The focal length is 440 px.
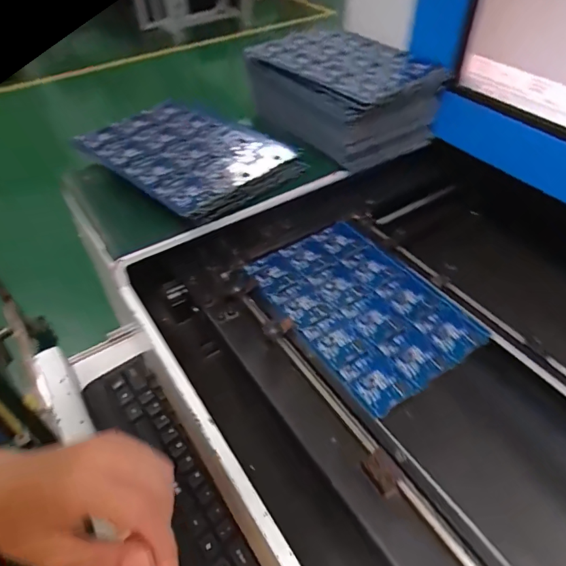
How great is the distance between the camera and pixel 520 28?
431 millimetres

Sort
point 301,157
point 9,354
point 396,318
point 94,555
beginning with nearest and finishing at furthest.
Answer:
point 94,555
point 396,318
point 301,157
point 9,354

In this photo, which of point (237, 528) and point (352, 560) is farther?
point (237, 528)

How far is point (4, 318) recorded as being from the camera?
3.939 ft

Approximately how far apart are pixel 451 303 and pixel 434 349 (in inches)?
2.37

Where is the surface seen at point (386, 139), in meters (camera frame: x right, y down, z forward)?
(0.118, -0.163, 0.503)

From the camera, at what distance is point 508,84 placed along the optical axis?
0.45 meters

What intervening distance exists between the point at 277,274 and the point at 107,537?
0.26 meters

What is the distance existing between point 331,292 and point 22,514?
0.28 m

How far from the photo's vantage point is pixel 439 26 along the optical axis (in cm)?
49.1

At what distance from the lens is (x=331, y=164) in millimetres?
470

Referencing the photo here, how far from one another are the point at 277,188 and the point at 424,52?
0.825 feet

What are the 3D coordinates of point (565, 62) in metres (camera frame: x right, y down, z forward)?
(0.270, -0.211, 0.424)

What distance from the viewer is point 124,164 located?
44.3cm

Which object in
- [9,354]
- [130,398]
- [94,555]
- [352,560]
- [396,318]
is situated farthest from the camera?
[9,354]

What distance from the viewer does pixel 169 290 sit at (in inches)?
17.80

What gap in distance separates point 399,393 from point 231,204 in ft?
0.76

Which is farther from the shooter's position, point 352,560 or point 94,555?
point 352,560

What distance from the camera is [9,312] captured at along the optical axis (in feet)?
4.09

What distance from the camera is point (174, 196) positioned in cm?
39.4

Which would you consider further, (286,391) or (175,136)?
(175,136)

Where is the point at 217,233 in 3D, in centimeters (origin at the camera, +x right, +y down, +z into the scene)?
(-6.6, -5.0, 44.7)

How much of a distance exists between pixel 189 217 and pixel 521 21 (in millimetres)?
371
